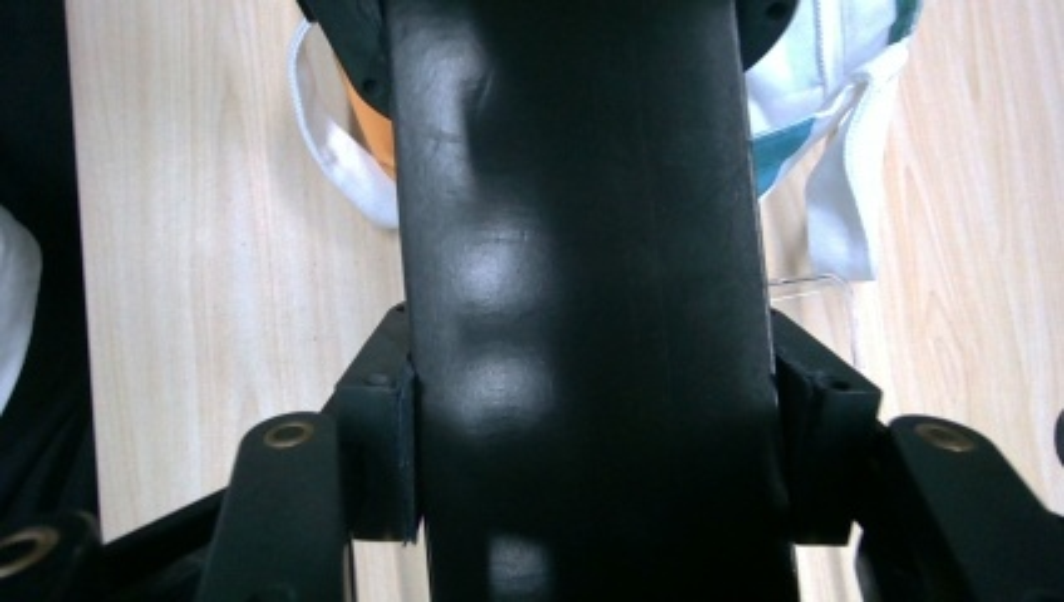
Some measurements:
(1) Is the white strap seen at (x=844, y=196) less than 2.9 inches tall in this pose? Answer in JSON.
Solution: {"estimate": false}
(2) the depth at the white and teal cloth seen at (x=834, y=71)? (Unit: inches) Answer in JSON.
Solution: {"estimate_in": 8.1}
